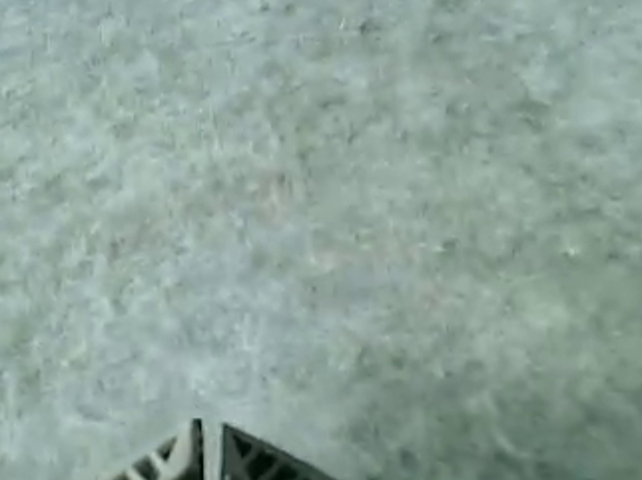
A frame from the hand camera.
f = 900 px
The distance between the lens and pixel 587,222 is 18.0 cm.
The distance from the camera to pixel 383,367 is 17.5 cm.
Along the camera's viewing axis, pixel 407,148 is 19.4 cm out.
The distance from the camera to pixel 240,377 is 18.0 cm.
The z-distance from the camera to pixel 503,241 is 18.1 cm.
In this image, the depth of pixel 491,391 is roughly 16.9 cm.
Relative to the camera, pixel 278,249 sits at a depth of 18.8 cm.
